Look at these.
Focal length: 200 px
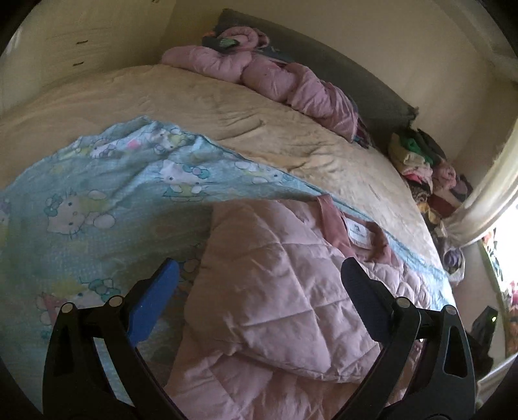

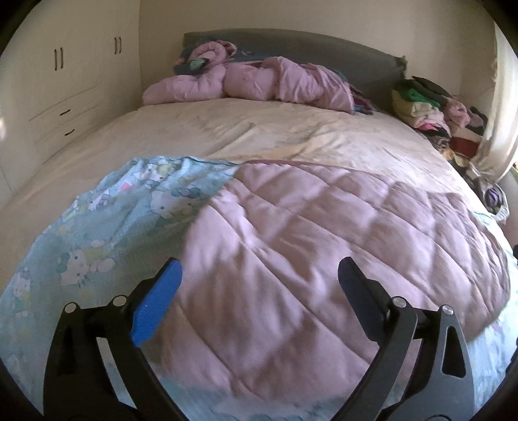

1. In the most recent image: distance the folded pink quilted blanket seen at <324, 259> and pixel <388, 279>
~5.5 cm
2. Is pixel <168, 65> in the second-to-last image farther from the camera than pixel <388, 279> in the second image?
yes
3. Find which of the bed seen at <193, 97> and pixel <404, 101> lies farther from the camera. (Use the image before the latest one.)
pixel <404, 101>
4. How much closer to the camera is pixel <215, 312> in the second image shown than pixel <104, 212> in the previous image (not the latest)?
11.0 cm
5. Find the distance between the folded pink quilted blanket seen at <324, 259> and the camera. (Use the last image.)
~14.5 cm
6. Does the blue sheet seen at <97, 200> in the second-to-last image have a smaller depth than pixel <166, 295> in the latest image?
no
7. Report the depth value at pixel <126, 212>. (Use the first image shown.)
~24.5 cm
